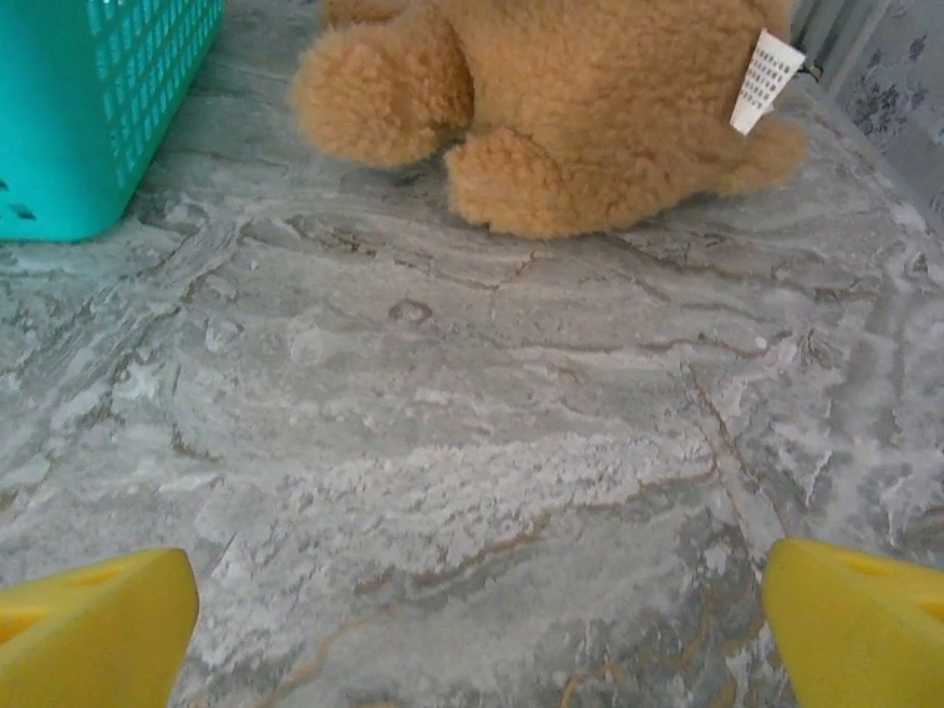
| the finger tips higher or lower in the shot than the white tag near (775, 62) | lower |
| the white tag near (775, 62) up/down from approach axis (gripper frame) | up: 3.1 inches |
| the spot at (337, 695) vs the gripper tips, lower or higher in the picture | lower |
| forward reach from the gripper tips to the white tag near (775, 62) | 4.8 inches |
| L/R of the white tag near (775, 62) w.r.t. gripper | right |
